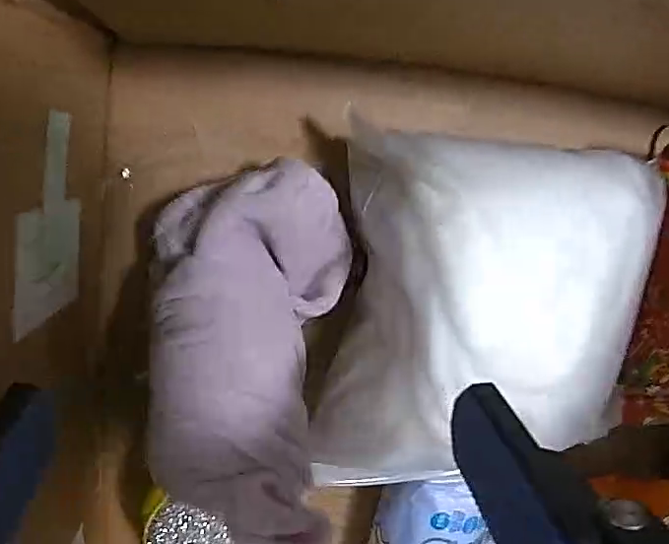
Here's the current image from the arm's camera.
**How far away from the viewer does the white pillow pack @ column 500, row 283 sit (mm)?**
It's about 145 millimetres away.

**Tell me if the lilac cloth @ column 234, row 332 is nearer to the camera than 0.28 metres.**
Yes

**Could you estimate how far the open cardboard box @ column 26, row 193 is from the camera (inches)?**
Roughly 4.5 inches.

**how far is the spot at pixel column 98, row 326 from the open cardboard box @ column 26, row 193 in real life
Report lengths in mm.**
79 millimetres

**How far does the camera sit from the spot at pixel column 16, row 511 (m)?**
Estimated at 0.087 metres.

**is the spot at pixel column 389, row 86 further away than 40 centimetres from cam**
No

